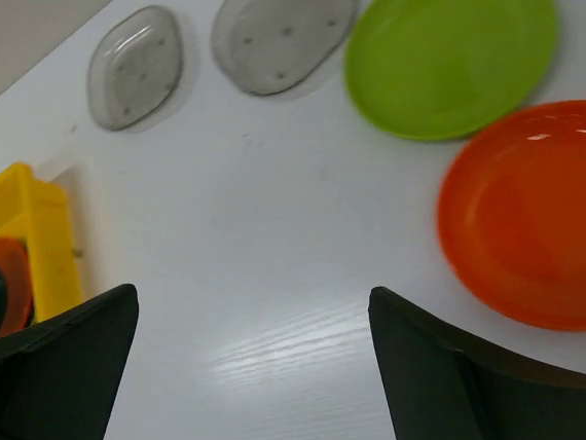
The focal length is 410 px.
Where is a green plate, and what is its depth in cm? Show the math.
Location: (437, 69)
Opposite edges: (345, 69), (545, 69)
Size in pixels = 545 - 345 = 200 px
Physical size: about 14.5 cm
Distance from the camera = focal length * physical size / size in pixels = 410 * 14.5 / 200 = 29.7 cm
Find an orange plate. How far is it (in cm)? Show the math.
Location: (512, 200)
Opposite edges: (512, 115), (512, 317)
Size in pixels = 317 - 115 = 202 px
Physical size: about 13.9 cm
Distance from the camera = focal length * physical size / size in pixels = 410 * 13.9 / 202 = 28.2 cm
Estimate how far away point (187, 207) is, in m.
0.418
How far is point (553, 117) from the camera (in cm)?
27.1
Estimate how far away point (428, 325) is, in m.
0.102
